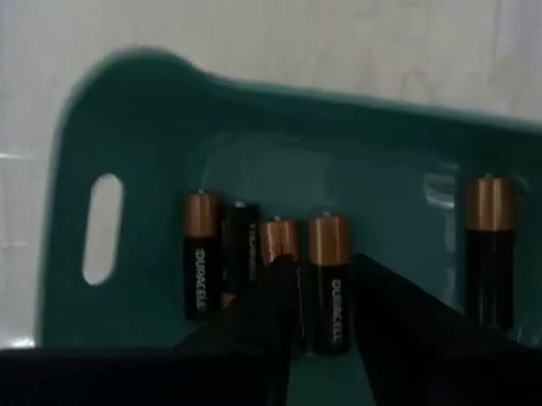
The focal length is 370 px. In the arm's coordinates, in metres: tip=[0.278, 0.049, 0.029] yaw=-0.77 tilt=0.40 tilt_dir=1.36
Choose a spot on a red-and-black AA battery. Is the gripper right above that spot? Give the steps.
Red-and-black AA battery: pixel (489, 201)
Spot straight below the gripper: (323, 262)
Error right in the picture ≈ 0.053 m
Error up in the picture ≈ 0.020 m
Picture right, in the arm's axes = (cos(yaw), sin(yaw)) = (cos(-0.77), sin(-0.77)) = (0.718, -0.696)
Picture up, in the arm's axes = (-sin(yaw), cos(yaw)) = (0.696, 0.718)
Move = error right * picture right + error up * picture up = 0.053 * (0.718, -0.696) + 0.020 * (0.696, 0.718) = (0.052, -0.023) m
Goal = tip + move = (0.278, 0.049) + (0.052, -0.023) = (0.330, 0.026) m
Length of the move = sqrt(0.052^2 + (-0.023)^2) = 0.057 m
Lined up (within 0.02 m)? 0.057 >= 0.02, so no
